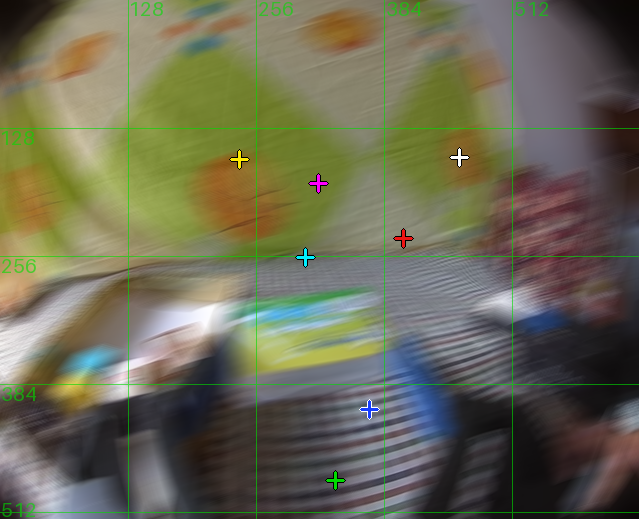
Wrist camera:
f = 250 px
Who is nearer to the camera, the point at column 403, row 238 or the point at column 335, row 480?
point at column 335, row 480
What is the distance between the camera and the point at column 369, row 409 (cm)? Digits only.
18.1
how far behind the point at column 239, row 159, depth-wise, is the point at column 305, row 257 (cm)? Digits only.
13.0
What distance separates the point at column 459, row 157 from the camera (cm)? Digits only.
48.7
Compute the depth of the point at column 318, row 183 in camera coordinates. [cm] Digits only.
43.0
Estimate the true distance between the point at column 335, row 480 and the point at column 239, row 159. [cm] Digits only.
44.1
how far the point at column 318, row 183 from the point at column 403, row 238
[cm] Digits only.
24.0
